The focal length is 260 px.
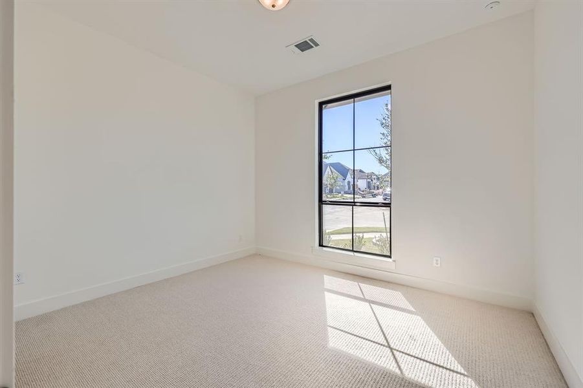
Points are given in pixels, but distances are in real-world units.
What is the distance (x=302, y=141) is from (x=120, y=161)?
7.86ft

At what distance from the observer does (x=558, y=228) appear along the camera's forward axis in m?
1.73

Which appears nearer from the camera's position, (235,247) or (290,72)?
(290,72)

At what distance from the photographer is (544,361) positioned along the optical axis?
5.56 ft

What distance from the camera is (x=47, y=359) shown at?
1.70 meters

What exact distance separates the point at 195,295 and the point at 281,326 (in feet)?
3.72

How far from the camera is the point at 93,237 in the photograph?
2.69m

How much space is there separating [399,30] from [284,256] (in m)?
3.33

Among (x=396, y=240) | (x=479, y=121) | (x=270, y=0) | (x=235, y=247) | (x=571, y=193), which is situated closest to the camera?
(x=571, y=193)

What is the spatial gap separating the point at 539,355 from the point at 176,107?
427cm

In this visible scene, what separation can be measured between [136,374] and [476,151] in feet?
11.1

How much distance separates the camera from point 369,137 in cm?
339

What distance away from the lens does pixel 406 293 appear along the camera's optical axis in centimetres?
279

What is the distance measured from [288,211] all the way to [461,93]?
2.66 meters

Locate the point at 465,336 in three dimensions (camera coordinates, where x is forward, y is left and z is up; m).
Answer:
(1.97, -1.34, -1.10)

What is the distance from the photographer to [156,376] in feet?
5.15

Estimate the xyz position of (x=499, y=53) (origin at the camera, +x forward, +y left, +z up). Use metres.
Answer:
(2.49, -2.02, 1.37)

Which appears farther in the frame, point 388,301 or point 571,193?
point 388,301

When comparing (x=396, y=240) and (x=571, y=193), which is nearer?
(x=571, y=193)

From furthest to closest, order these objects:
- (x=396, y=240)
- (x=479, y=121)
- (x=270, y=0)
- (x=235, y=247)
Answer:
(x=235, y=247), (x=396, y=240), (x=479, y=121), (x=270, y=0)

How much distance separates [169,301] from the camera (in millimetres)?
2625

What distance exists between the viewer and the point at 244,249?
4344mm

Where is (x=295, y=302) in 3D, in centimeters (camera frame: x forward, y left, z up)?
(259, -4, -110)
